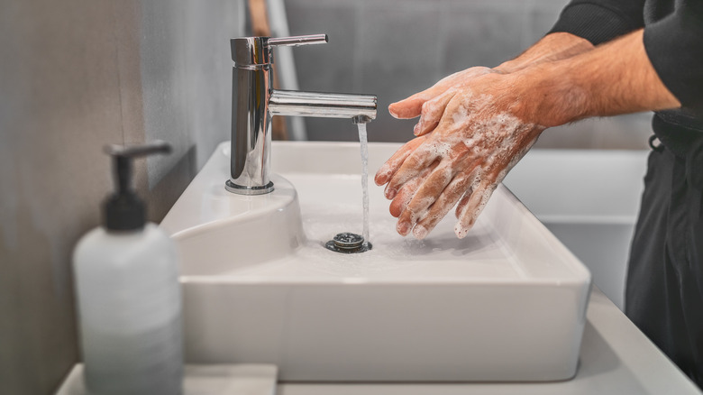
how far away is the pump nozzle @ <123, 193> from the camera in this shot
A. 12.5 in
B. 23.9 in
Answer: B.
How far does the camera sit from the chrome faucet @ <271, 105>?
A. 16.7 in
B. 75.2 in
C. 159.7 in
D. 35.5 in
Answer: D.
